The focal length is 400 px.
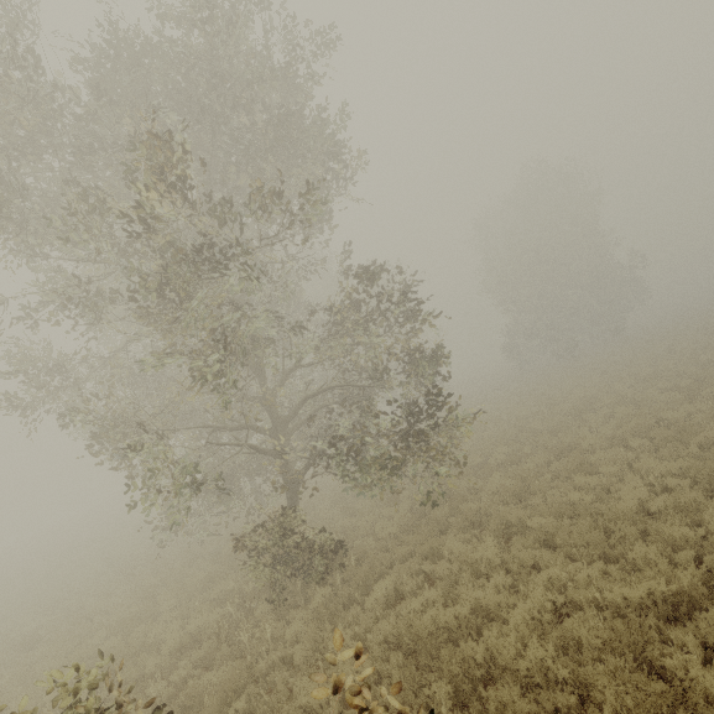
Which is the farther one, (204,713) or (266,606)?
(266,606)

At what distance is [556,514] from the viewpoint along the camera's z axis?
9851 millimetres

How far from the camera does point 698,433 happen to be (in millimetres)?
10814

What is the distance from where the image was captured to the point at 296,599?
10150mm

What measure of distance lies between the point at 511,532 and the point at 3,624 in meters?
21.3

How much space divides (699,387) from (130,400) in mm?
19887

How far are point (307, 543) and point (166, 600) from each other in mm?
6155

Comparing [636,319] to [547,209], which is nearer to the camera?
[547,209]

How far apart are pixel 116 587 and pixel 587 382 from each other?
81.2ft

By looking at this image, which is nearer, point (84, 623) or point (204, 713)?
point (204, 713)

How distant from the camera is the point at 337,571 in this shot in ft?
34.0

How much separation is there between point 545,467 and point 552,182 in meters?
32.7

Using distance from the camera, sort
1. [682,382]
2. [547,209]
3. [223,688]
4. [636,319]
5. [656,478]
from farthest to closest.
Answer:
[636,319] → [547,209] → [682,382] → [656,478] → [223,688]

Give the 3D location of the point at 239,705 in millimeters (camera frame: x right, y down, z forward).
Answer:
(-2027, 6023, 6817)

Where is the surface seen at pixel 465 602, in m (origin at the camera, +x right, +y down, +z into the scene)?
(1.95, 4.39, 7.08)

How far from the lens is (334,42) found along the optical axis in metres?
13.0

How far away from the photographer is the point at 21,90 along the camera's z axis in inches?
345

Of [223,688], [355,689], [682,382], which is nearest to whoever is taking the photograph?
[355,689]

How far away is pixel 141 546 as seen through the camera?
22.2 m

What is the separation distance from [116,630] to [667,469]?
15761mm

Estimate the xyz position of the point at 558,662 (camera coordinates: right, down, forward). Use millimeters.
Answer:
(2685, 4069, 5266)

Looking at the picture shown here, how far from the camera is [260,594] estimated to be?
1082cm

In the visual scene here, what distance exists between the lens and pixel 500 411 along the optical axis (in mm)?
24772
